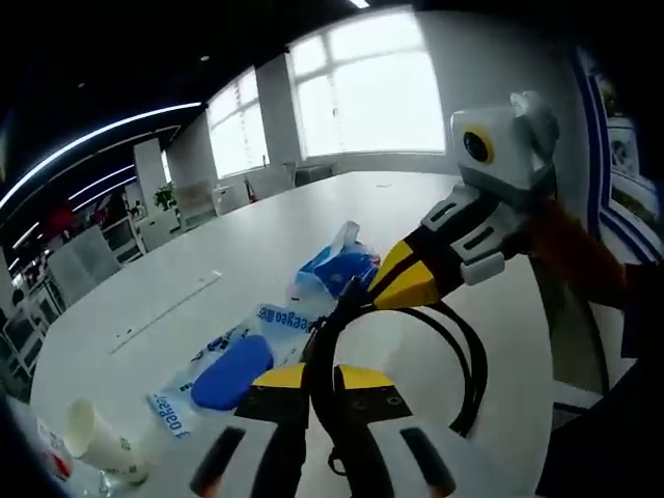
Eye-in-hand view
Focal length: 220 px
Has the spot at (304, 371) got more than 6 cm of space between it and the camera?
Yes
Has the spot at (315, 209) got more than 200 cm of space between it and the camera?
No
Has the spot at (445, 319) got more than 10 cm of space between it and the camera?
Yes
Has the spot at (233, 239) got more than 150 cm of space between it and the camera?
No
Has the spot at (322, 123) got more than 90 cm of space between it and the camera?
Yes
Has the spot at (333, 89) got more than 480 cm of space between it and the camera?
No
